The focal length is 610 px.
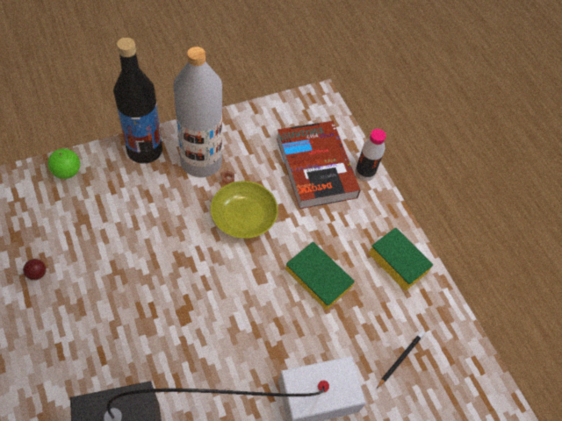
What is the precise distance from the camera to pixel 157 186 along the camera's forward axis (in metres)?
1.253

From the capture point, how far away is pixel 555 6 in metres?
3.156

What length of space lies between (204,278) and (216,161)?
0.823 feet

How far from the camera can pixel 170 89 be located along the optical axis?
2.637 meters

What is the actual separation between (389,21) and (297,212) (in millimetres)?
2038

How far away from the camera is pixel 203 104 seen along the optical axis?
1.081 m

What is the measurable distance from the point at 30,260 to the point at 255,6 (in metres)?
2.175

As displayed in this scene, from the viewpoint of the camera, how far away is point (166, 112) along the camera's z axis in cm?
256.9

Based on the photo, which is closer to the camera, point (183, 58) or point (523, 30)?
point (183, 58)

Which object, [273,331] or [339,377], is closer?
[339,377]

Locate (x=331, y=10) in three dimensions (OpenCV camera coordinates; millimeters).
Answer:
(250, -992, 2994)

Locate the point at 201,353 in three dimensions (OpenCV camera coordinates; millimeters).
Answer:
(-141, 254, 1079)

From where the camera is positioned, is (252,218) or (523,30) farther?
(523,30)

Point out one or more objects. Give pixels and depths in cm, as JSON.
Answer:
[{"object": "ball", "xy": [34, 269], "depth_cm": 109.5}, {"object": "sponge", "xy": [400, 259], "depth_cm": 117.0}]

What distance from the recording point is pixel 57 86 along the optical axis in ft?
8.510

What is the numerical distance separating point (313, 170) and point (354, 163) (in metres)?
0.112

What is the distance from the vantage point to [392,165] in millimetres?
2526

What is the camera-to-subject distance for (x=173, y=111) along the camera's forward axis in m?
2.575
